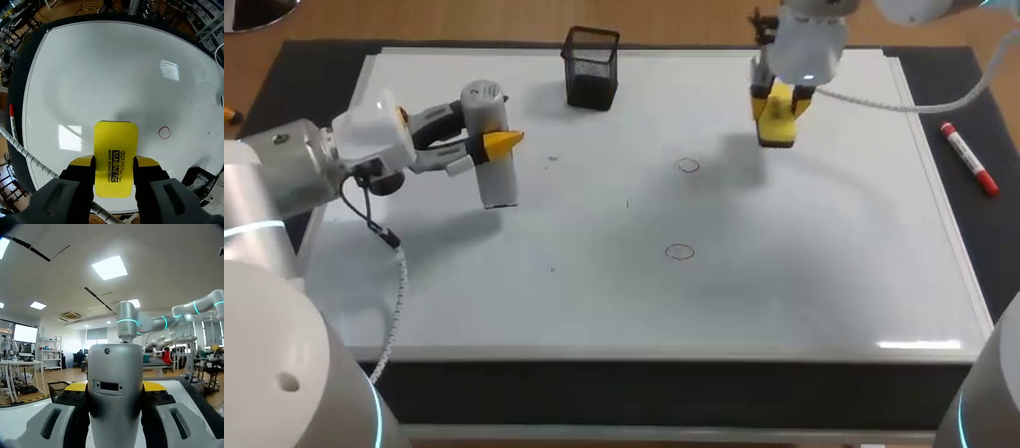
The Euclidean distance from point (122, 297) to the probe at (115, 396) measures 3.2 meters.
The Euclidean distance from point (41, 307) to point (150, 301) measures 4.1 meters.
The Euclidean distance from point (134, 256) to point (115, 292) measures 1.4 meters.
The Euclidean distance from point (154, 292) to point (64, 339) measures 4.9 meters.
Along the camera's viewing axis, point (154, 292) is 2.5 meters out.
